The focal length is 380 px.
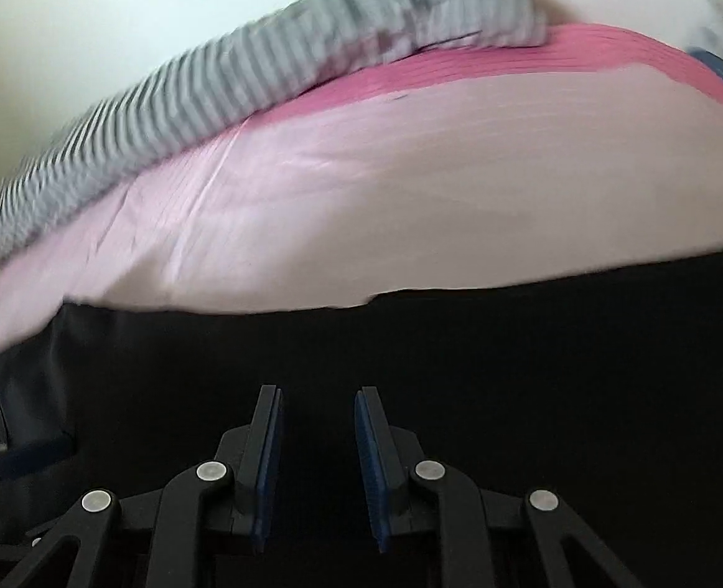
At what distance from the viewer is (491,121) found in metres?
0.239

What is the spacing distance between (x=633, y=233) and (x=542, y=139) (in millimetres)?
91

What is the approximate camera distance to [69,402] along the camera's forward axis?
18.2 cm

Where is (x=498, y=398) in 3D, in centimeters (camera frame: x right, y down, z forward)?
(5.1, 3.8, 13.0)

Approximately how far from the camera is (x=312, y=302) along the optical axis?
186 millimetres

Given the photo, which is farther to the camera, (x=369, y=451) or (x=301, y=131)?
(x=301, y=131)

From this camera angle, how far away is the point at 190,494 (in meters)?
0.066

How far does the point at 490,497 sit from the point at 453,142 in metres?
0.216

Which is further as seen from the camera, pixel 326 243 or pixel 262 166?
pixel 262 166

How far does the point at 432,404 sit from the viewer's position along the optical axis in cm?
13.6

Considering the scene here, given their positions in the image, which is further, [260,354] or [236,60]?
[236,60]

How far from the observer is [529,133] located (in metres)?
0.221

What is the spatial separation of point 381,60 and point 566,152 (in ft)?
0.763

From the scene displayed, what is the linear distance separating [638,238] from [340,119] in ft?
0.782

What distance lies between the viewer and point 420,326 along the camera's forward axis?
158 mm

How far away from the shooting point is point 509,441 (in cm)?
12.0

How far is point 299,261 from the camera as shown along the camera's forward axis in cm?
20.7

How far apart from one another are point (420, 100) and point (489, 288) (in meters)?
0.193

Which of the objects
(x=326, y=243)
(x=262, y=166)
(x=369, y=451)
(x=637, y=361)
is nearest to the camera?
(x=369, y=451)

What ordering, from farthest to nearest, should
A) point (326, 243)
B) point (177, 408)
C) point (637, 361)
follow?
1. point (326, 243)
2. point (177, 408)
3. point (637, 361)

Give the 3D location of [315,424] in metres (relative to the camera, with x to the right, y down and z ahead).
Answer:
(-0.017, 0.051, 0.143)

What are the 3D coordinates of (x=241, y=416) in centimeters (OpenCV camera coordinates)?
(-5.0, 5.2, 15.2)

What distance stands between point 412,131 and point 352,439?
209 mm
